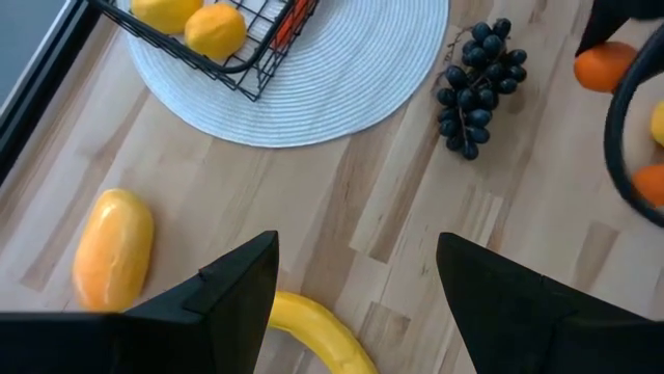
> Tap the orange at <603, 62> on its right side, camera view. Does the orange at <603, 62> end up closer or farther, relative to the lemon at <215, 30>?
closer
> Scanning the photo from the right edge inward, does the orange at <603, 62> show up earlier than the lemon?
yes
